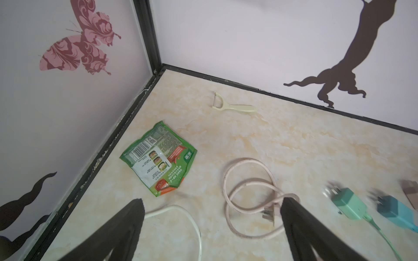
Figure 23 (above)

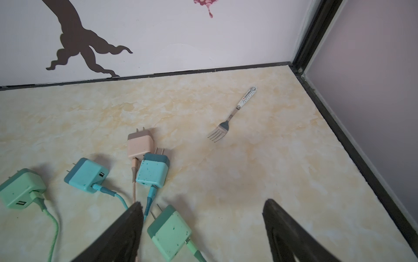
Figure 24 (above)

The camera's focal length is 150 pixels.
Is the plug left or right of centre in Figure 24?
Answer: left
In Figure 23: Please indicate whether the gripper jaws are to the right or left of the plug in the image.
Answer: left
